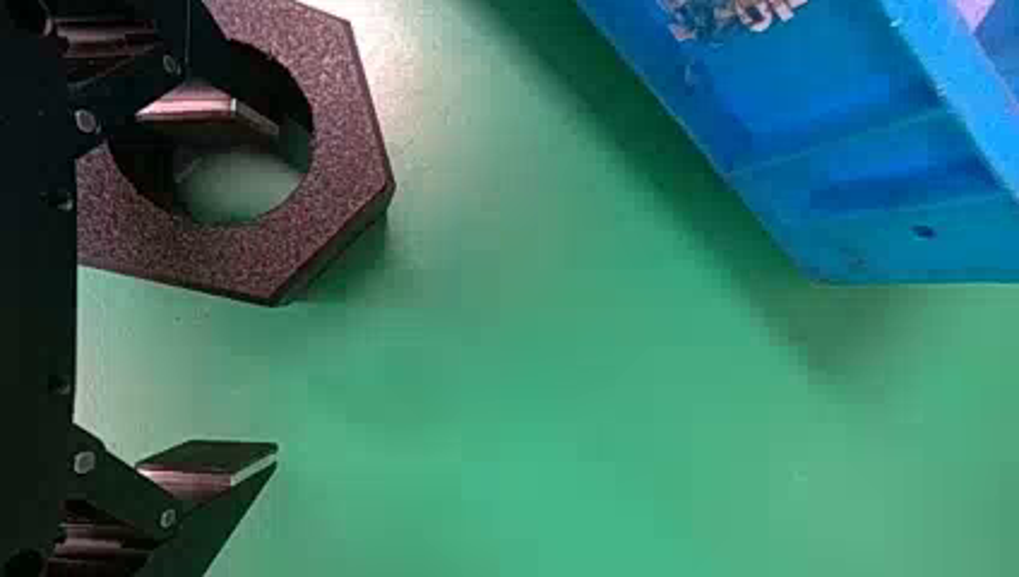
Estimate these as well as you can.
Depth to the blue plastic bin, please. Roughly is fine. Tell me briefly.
Depth: 17 cm.

